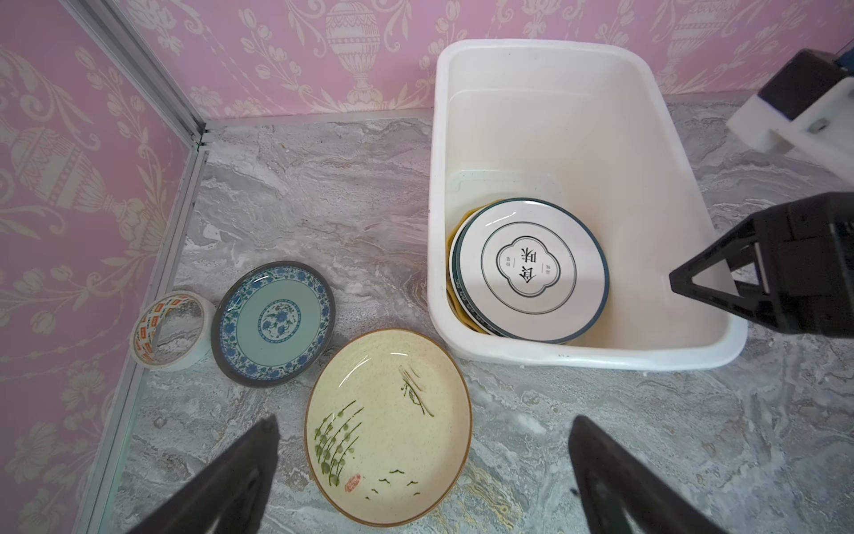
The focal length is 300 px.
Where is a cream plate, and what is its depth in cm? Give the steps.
Location: (389, 403)
Endpoints: (305, 427), (472, 427)
Size in pixels = 472 - 305 = 167 px
Physical size ≈ 17.8 cm
Depth = focal length · physical size / size in pixels = 300 · 17.8 / 167 = 32.0 cm
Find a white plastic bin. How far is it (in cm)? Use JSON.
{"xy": [553, 125], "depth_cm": 42.1}
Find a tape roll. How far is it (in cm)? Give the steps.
Location: (164, 360)
Endpoints: (169, 371), (175, 291)
Size in pixels = √((175 - 169)² + (371 - 291)²) = 80 px
Physical size ≈ 9.4 cm
Depth = focal length · physical size / size in pixels = 300 · 9.4 / 80 = 35.2 cm
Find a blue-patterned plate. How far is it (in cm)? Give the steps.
Location: (274, 319)
Endpoints: (235, 283), (308, 365)
Size in pixels = √((308 - 235)² + (365 - 283)²) = 110 px
Physical size ≈ 14.6 cm
Depth = focal length · physical size / size in pixels = 300 · 14.6 / 110 = 39.8 cm
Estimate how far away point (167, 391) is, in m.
0.359
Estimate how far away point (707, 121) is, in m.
0.541
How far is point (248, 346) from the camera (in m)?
0.377
